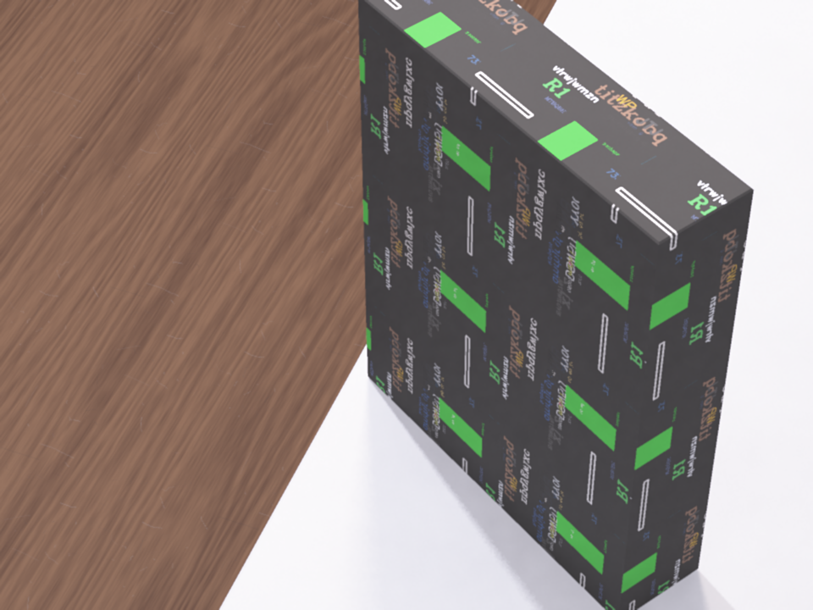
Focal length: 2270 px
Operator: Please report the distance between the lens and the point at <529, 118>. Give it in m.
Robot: 0.986 m
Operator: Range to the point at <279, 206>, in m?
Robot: 2.622 m
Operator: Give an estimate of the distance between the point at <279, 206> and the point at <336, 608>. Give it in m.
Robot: 1.518 m
